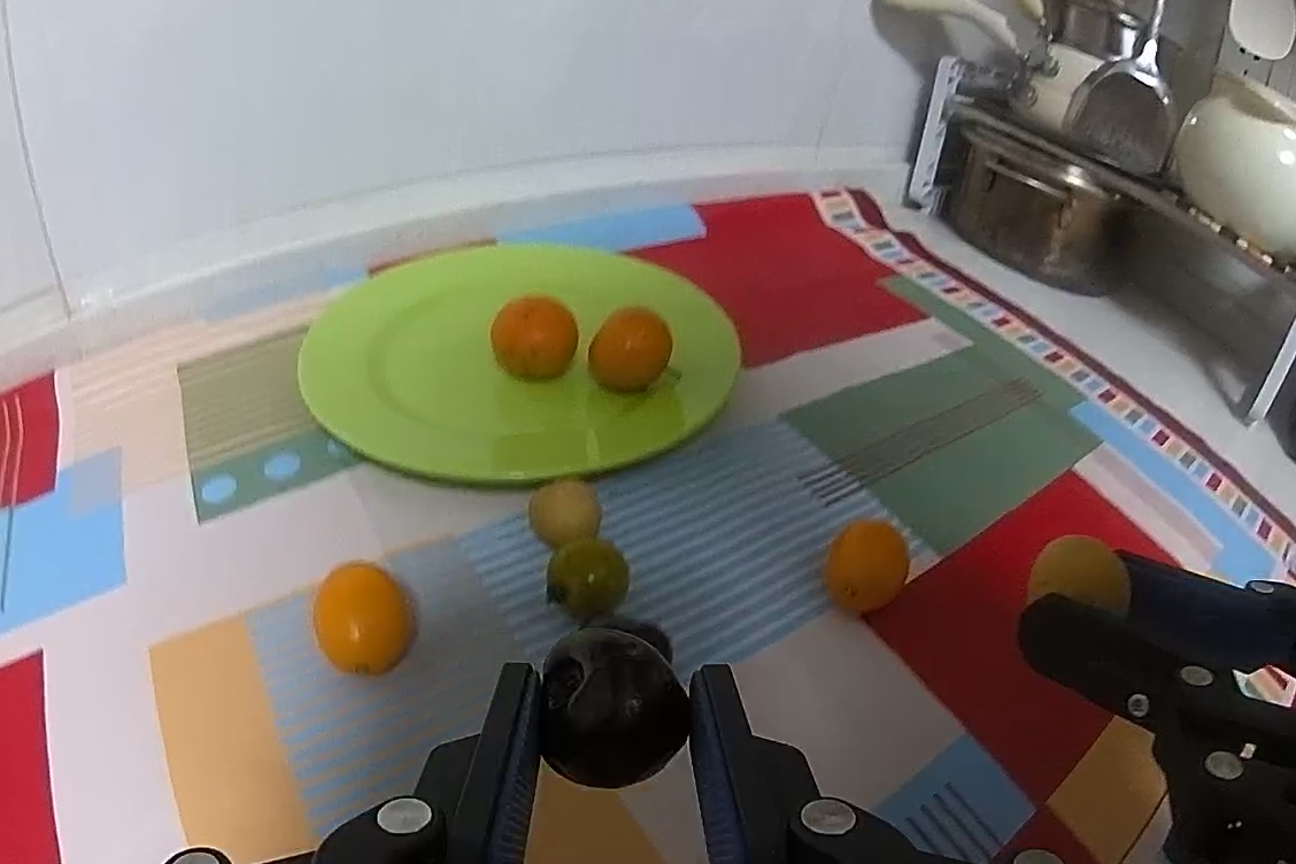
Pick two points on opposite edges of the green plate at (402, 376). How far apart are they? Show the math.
Physical span: about 21.5 cm
Edge pixels: (297, 369), (740, 358)
Apparent span = sqrt((740 - 297)^2 + (369 - 358)^2) = 443 px
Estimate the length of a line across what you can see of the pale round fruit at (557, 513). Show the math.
Physical span: about 2.7 cm
Edge pixels: (529, 523), (599, 501)
Apparent span = sqrt((599 - 529)^2 + (523 - 501)^2) = 73 px
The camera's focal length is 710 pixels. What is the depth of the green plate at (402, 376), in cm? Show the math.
Depth = focal length * physical span / apparent span = 710 * 21.5 / 443 = 34.5 cm
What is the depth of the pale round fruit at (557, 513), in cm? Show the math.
Depth = focal length * physical span / apparent span = 710 * 2.7 / 73 = 26.3 cm
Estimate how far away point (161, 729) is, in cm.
19.3
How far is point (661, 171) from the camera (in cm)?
47.7
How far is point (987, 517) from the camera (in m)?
0.295
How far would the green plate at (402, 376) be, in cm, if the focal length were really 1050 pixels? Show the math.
Depth = focal length * physical span / apparent span = 1050 * 21.5 / 443 = 51.0 cm
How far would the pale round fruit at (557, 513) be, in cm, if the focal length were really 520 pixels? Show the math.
Depth = focal length * physical span / apparent span = 520 * 2.7 / 73 = 19.2 cm
